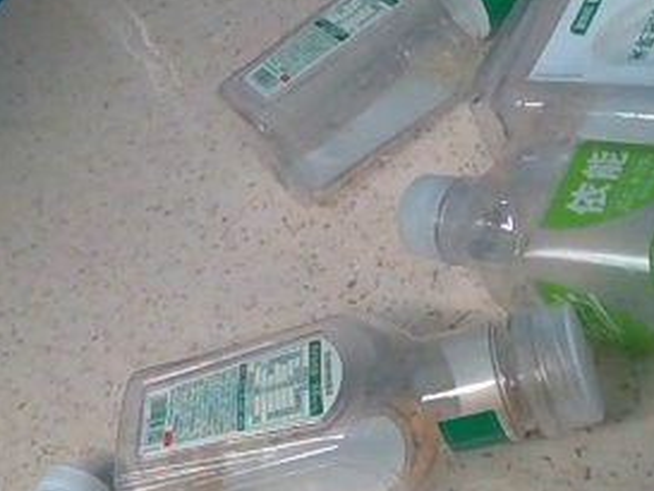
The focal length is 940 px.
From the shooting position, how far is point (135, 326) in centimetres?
44.7

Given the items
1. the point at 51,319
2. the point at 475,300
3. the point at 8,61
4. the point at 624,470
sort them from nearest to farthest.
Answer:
the point at 624,470
the point at 475,300
the point at 51,319
the point at 8,61

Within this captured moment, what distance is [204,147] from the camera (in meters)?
0.510

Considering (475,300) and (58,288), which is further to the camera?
(58,288)

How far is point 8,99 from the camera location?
2.140 feet

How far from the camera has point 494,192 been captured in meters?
0.333

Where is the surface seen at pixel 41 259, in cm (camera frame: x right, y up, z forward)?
(-16.1, -0.8, 51.6)

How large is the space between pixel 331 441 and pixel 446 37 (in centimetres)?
20.2

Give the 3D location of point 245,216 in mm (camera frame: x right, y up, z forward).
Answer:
(-41, 14, 461)

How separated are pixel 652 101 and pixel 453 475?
0.142 metres

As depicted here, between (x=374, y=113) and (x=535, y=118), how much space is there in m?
0.088

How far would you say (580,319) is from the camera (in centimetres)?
30.3

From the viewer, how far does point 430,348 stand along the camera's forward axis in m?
0.305

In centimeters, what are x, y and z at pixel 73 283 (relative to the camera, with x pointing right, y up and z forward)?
(-13.6, -2.0, 49.0)

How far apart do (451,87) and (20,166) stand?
11.75 inches

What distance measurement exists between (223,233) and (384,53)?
118 millimetres

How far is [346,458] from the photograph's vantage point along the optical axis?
29.4 centimetres

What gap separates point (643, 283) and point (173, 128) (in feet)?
1.034

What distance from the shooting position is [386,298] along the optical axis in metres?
0.391

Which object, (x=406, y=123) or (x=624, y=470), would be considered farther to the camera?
(x=406, y=123)

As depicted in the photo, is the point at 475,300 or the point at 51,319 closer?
the point at 475,300

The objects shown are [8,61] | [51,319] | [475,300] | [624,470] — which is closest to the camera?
[624,470]

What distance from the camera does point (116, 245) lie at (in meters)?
0.493
